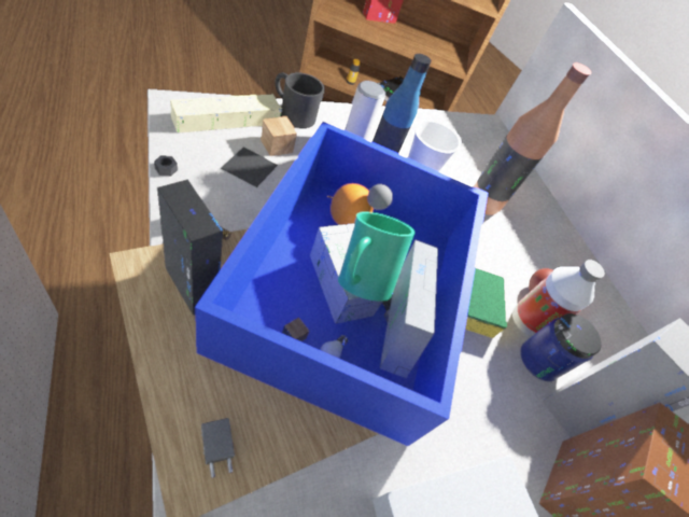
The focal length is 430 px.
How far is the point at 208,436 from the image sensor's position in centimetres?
49.5

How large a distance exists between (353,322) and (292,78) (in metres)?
0.519

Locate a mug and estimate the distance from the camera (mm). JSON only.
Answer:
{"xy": [297, 102], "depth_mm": 842}

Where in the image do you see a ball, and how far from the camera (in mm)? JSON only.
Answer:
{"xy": [379, 197], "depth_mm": 679}

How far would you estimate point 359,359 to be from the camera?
613mm

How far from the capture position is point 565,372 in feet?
2.106

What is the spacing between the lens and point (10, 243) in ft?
3.376

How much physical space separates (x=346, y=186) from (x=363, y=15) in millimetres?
1601

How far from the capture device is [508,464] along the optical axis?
0.529 metres

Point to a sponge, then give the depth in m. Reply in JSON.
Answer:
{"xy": [487, 304], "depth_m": 0.688}

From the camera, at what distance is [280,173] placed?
31.41 inches

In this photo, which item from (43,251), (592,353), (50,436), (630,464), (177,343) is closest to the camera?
(630,464)

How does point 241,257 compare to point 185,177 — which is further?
point 185,177

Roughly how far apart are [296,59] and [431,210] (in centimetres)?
221.8

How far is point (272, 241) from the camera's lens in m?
0.680

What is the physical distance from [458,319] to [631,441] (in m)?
0.228

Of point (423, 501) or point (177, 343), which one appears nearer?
point (423, 501)

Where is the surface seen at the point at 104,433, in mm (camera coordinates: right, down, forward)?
(-676, 494, 1225)

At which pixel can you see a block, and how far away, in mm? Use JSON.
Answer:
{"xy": [278, 136], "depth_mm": 786}

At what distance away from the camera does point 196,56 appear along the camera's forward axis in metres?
2.389

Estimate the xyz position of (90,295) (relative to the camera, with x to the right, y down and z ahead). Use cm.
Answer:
(-84.6, 12.4, 144.8)
